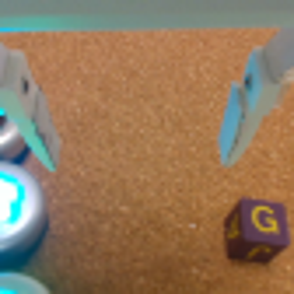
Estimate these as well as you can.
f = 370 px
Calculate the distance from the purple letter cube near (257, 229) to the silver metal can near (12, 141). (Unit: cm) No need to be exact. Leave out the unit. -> 18
